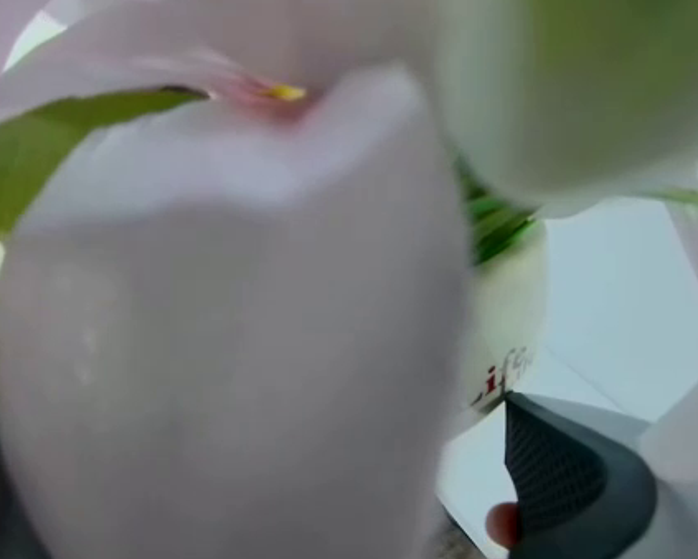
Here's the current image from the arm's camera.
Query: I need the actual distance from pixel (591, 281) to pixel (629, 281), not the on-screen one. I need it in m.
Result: 0.09 m.
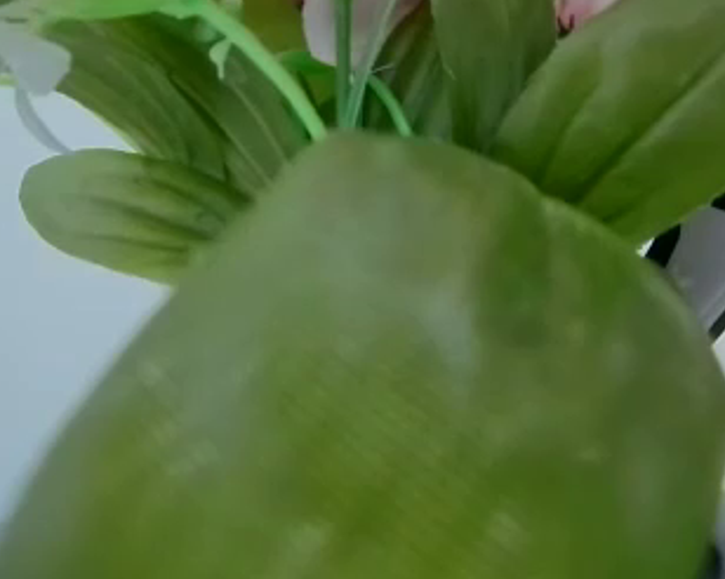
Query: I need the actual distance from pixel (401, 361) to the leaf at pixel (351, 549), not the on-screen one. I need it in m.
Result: 0.04 m.
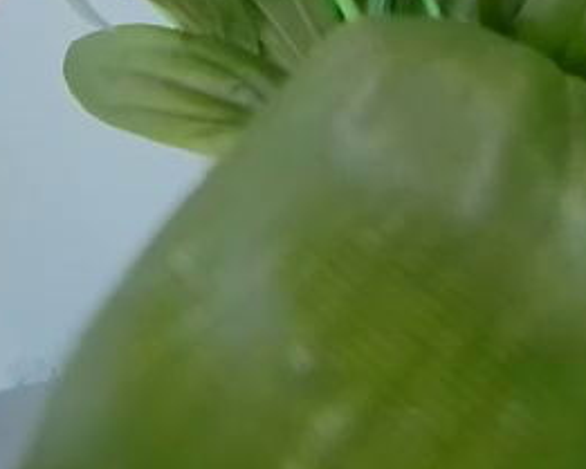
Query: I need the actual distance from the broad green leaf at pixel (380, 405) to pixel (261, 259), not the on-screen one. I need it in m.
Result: 0.04 m.
